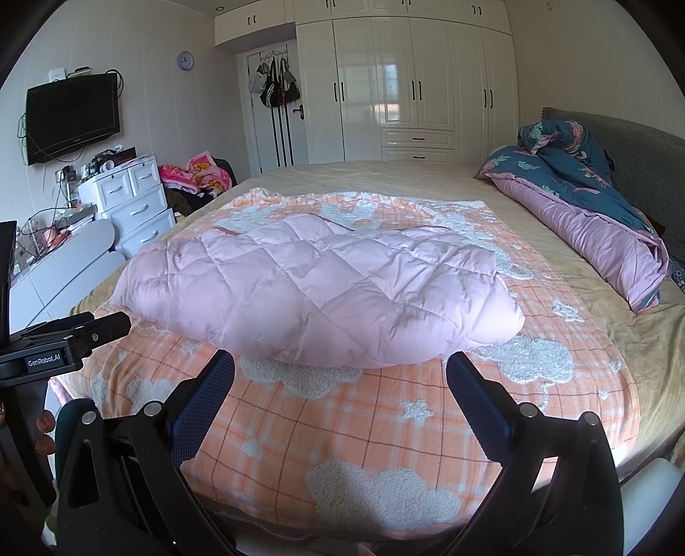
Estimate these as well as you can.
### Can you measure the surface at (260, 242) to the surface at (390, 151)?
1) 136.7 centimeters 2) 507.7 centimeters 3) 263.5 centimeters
3) 263.5 centimeters

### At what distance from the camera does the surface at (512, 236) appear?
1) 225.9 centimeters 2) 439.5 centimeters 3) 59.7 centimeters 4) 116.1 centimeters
3) 59.7 centimeters

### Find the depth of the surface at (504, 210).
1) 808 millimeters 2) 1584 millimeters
1) 808 millimeters

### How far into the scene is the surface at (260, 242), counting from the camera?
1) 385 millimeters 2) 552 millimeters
1) 385 millimeters

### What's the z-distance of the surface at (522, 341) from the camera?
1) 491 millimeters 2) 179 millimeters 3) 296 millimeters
3) 296 millimeters

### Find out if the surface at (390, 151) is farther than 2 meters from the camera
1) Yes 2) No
1) Yes

